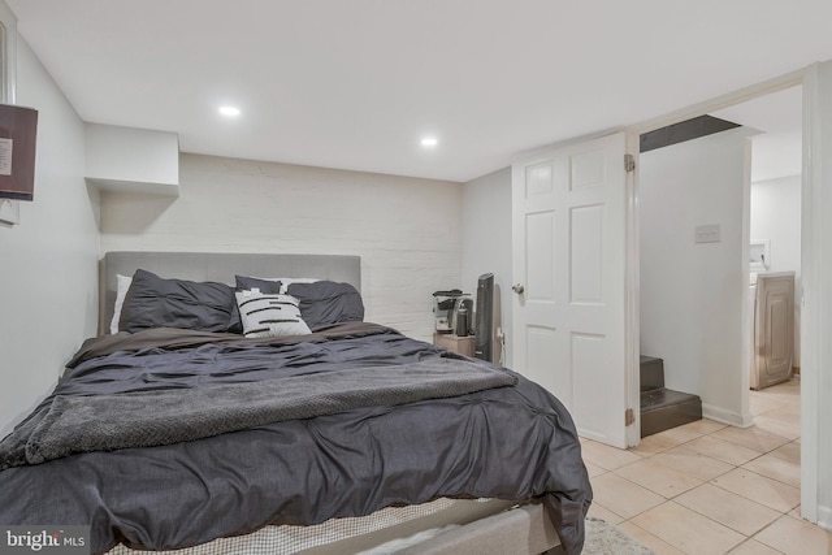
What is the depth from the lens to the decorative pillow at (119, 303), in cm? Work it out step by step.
Opposite edges: (123, 275), (113, 334)
Real size across the view ~ 39.9 cm
Size in pixels = sqrt((123 - 113)**2 + (334 - 275)**2) = 60 px
Focal length ~ 440 px
Distance = focal length * real size / size in pixels = 440 * 39.9 / 60 = 292.6 cm
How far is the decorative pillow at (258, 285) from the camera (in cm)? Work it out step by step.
Opposite edges: (235, 282), (282, 287)
Real size across the view ~ 34.8 cm
Size in pixels = sqrt((282 - 235)**2 + (287 - 282)**2) = 47 px
Distance = focal length * real size / size in pixels = 440 * 34.8 / 47 = 325.8 cm
